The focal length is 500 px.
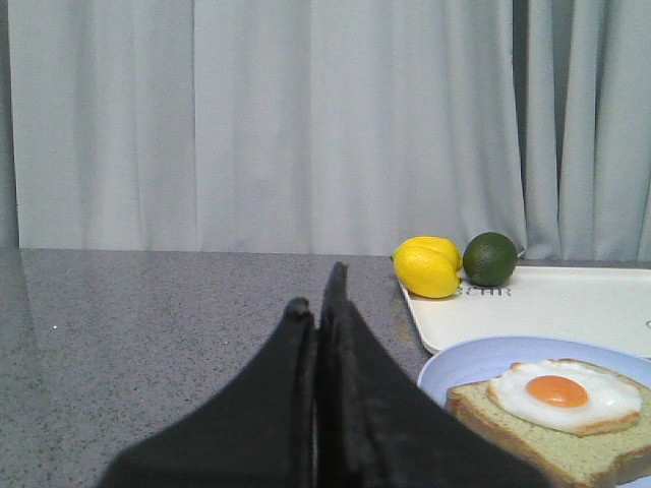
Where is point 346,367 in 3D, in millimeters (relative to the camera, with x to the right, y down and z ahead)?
(3, 24, 81)

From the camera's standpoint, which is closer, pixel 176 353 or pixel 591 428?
pixel 591 428

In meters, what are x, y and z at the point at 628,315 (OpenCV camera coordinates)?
(0.347, 0.109, 0.579)

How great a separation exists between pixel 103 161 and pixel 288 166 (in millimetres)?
289

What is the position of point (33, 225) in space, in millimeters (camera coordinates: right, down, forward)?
(-471, 6, 808)

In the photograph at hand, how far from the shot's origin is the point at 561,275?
0.710 meters

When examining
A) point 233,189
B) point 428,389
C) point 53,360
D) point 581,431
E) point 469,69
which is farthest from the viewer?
point 233,189

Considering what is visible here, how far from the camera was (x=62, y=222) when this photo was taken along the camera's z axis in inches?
31.80

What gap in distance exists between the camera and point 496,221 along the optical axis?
2.614ft

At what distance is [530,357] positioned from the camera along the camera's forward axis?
449 mm

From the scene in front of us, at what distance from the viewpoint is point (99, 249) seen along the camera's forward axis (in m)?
0.818

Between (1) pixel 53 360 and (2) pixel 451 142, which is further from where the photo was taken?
(2) pixel 451 142

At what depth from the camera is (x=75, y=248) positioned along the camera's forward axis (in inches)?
32.28

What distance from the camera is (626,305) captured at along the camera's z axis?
61.0cm

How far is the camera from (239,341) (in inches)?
19.86

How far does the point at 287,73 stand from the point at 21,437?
56.9 cm

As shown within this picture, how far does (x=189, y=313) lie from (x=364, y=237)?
0.332 m

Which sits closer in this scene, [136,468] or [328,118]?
[136,468]

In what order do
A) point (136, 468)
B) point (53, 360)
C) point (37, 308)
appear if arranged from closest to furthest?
point (136, 468) < point (53, 360) < point (37, 308)

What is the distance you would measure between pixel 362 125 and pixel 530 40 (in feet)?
0.874

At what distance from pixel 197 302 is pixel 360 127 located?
14.06 inches

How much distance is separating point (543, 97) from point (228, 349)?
1.882ft

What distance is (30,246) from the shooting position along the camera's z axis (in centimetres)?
81.8
